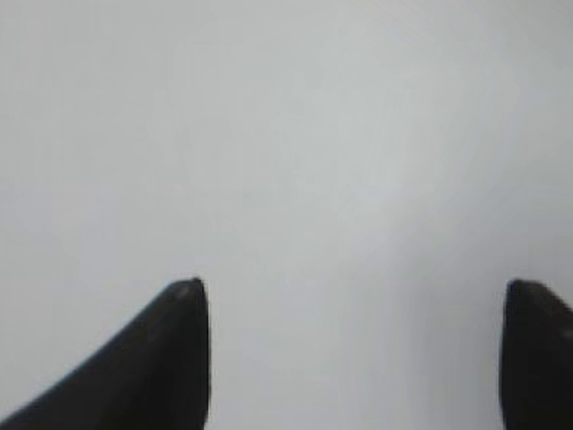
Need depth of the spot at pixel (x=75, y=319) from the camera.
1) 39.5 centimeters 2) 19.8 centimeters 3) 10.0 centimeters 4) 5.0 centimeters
1) 39.5 centimeters
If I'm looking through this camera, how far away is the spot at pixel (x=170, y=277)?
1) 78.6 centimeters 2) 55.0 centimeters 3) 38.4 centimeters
3) 38.4 centimeters
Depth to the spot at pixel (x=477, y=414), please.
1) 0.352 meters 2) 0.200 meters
1) 0.352 meters
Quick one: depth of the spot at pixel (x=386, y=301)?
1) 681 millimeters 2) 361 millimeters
2) 361 millimeters
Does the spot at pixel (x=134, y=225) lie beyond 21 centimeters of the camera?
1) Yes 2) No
1) Yes
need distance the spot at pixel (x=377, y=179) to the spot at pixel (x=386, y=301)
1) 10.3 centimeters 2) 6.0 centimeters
2) 6.0 centimeters
